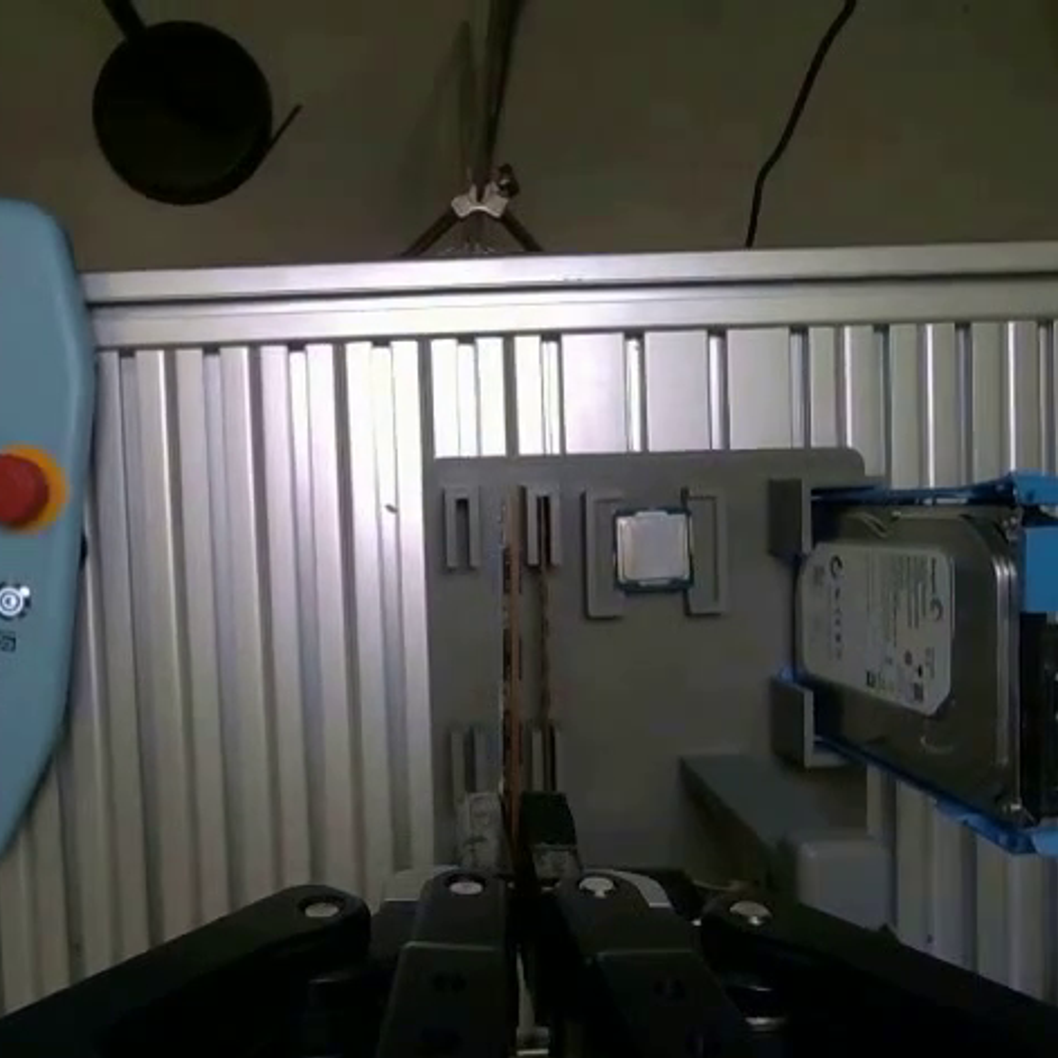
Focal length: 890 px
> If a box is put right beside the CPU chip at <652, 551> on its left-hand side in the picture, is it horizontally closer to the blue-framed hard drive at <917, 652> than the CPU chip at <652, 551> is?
no
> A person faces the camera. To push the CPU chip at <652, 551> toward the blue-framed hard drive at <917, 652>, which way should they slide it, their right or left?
left
